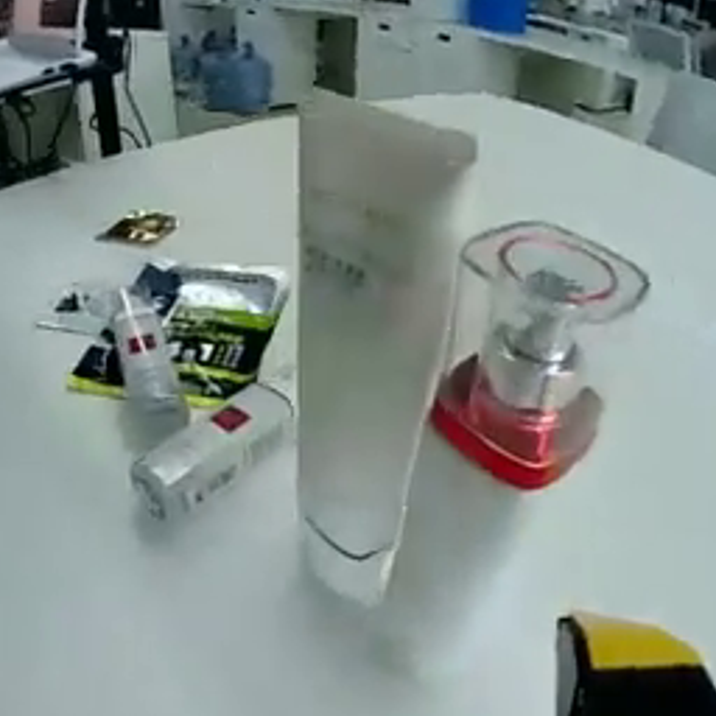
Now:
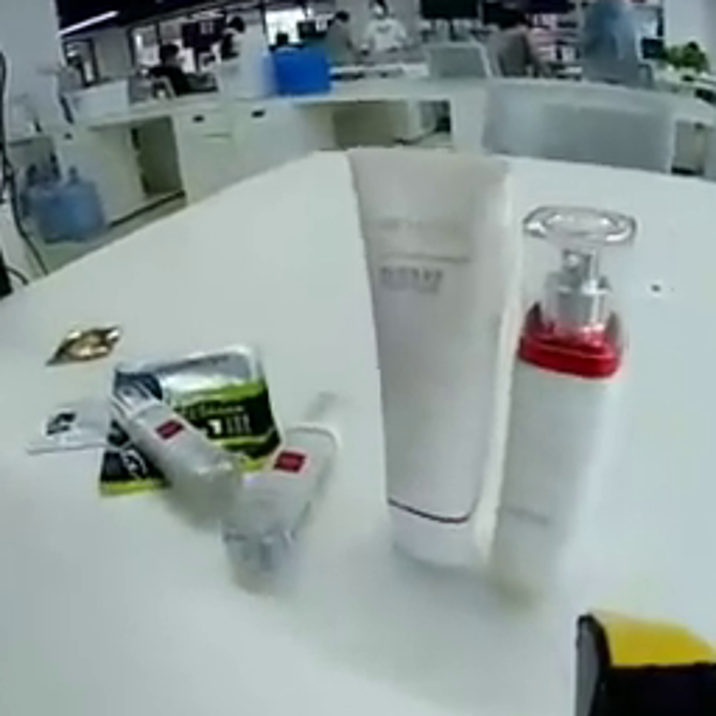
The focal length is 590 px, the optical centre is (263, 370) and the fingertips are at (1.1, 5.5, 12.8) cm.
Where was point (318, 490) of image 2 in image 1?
[251, 458]
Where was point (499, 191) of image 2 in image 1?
[450, 201]
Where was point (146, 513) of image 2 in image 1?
[98, 421]
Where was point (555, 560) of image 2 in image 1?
[439, 655]
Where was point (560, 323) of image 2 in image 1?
[498, 390]
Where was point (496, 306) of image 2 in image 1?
[427, 336]
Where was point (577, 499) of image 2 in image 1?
[475, 599]
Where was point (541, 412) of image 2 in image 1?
[443, 488]
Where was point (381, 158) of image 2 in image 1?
[340, 118]
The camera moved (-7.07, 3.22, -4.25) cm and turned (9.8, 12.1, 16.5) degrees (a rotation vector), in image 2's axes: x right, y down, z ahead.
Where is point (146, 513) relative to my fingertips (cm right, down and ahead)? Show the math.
In image 1: (98, 421)
Lens distortion: small
Without the rotation = (98, 421) rotated by (-9.8, -12.1, -16.5) degrees = (-15, 604)
Disparity in x = -15 - 146 = -161 px
Pixels from centre = -15 - 263 = -278 px
Depth = (focal length × move right - pixels from centre × move ahead) / disparity = (590 × (-7.07) - (-278) × (-4.25)) / (-161) = (-4171.3 - 1181.5) / (-161) = -5352.8 / (-161) = 33.2 cm
Right of the camera ≈ -6.8 cm
Down from the camera ≈ 8.3 cm
From the fingertips = (right, down, depth) - fingertips = (-6.8, 8.3, 33.2) - (1.1, 5.5, 12.8) = (-7.9, 2.8, 20.4) cm
Between the fingers? no
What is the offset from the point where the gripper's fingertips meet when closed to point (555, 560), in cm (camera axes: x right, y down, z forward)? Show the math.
In image 1: (439, 655)
Lens distortion: significant, but it mostly cancels in the depth
Without the rotation = (439, 655) rotated by (-9.8, -12.1, -16.5) degrees = (411, 721)
Disparity in y = 721 - 560 = 161 px
Pixels from centre = 721 - 370 = 351 px
Depth = (focal length × move down - pixels from centre × move ahead) / disparity = (590 × 3.22 - 351 × (-4.25)) / 161 = (1899.8 - (-1491.75)) / 161 = 3391.55 / 161 = 21.1 cm
Right of the camera ≈ 11.9 cm
Down from the camera ≈ 7.8 cm
From the fingertips = (right, down, depth) - fingertips = (11.9, 7.8, 21.1) - (1.1, 5.5, 12.8) = (10.8, 2.3, 8.3) cm
Between the fingers? no
